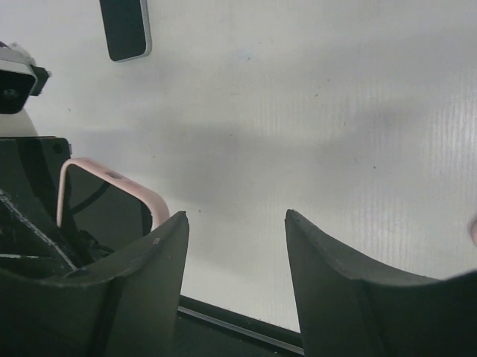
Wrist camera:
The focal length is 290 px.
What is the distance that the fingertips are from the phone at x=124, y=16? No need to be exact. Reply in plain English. Distance is 32cm.
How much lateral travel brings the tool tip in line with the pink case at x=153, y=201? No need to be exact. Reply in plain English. 4cm to the left, roughly.
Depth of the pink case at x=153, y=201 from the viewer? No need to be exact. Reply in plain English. The pink case at x=153, y=201 sits about 15cm away.
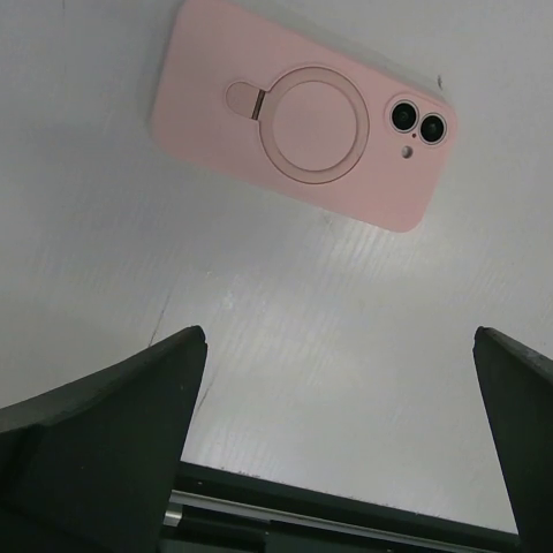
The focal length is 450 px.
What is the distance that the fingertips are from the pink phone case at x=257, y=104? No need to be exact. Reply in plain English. Distance is 13cm.
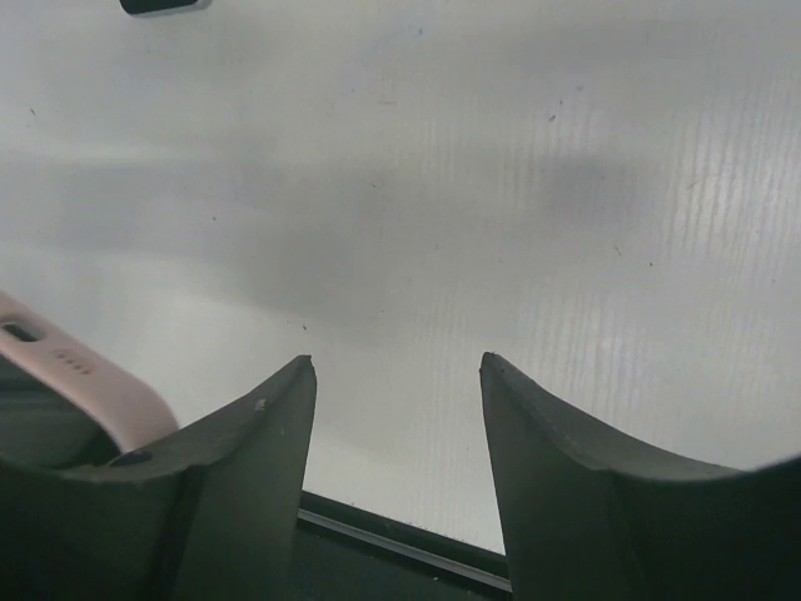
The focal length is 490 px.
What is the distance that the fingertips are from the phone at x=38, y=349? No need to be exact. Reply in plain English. Distance is 9cm.
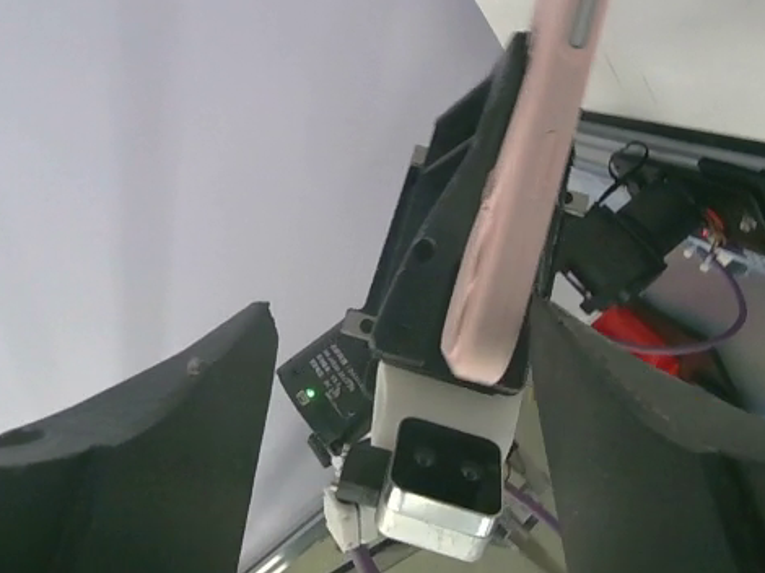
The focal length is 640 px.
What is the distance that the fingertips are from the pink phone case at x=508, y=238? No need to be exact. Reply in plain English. Distance is 3cm.
